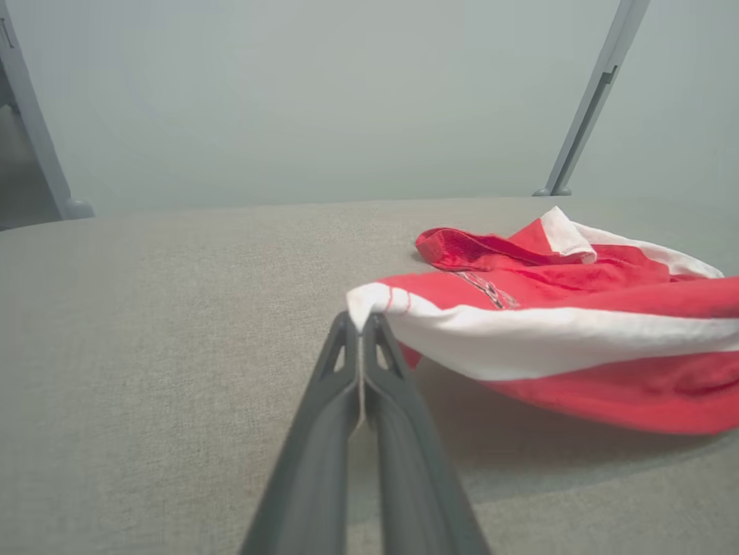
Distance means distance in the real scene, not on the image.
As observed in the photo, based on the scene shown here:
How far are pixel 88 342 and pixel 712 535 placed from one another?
1.259 ft

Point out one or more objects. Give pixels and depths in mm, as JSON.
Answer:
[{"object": "garment", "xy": [605, 339], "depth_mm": 147}]

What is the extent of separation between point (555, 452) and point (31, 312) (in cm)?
35.7

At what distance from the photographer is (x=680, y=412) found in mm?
191

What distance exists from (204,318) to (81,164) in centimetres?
52.2

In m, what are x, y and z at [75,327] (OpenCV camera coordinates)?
(-0.199, 0.033, 0.248)

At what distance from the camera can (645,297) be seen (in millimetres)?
165

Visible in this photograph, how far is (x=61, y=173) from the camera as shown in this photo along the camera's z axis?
0.598m

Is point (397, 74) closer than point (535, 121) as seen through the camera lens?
Yes

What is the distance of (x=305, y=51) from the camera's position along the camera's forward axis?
58.1cm

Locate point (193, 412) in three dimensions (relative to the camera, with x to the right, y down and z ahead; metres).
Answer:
(-0.098, 0.076, 0.206)

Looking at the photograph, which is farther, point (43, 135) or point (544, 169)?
point (544, 169)

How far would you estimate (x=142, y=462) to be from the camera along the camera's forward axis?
0.183 m

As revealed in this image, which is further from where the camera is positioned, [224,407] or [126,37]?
[126,37]

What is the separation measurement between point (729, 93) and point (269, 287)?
1159mm

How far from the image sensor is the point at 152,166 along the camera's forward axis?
62.5 cm

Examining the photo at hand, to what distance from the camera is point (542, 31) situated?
0.665 meters

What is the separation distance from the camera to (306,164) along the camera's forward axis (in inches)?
27.29
